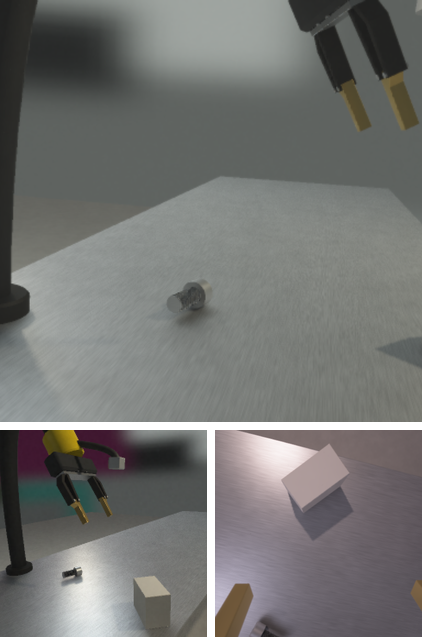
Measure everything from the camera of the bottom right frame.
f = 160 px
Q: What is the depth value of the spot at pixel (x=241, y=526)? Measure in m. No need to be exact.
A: 0.31 m
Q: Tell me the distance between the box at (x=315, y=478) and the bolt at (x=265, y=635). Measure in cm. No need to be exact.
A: 30 cm
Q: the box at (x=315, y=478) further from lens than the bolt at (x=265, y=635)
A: no
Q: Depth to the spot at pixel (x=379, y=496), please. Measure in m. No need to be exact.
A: 0.32 m
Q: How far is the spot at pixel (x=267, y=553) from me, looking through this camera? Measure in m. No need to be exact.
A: 0.31 m
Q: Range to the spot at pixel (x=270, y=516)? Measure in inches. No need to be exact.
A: 12 in
